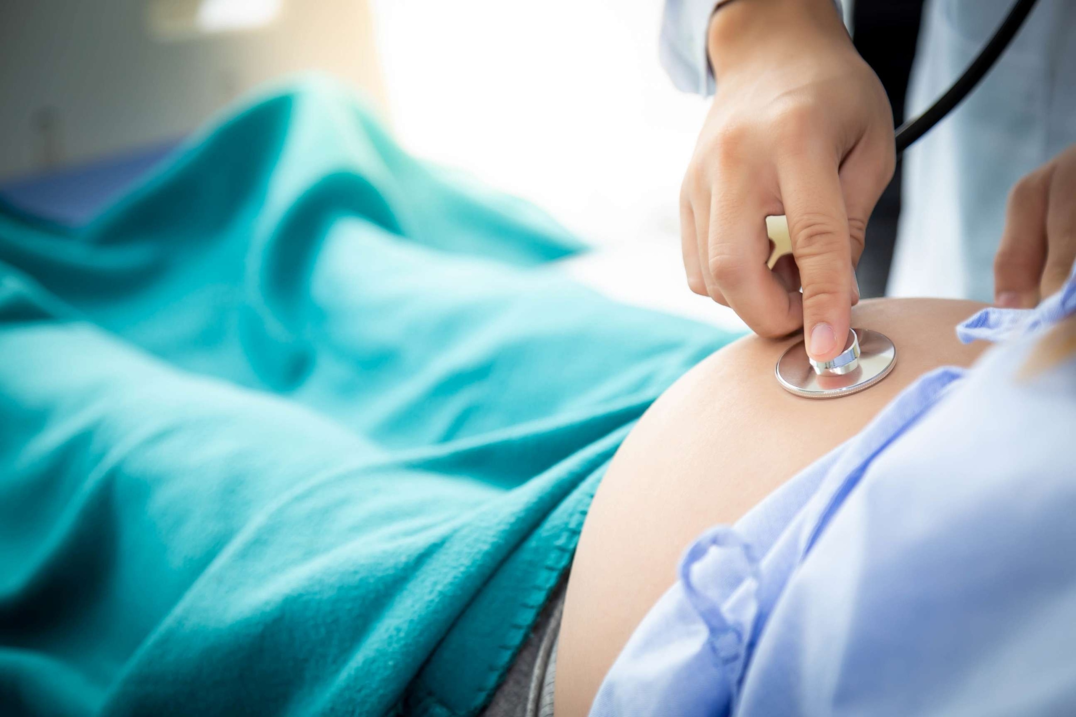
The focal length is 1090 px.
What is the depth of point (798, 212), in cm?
40.5
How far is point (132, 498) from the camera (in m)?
0.520
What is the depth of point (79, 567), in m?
0.535
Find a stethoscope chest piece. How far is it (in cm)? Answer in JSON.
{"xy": [839, 370], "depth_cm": 40.7}
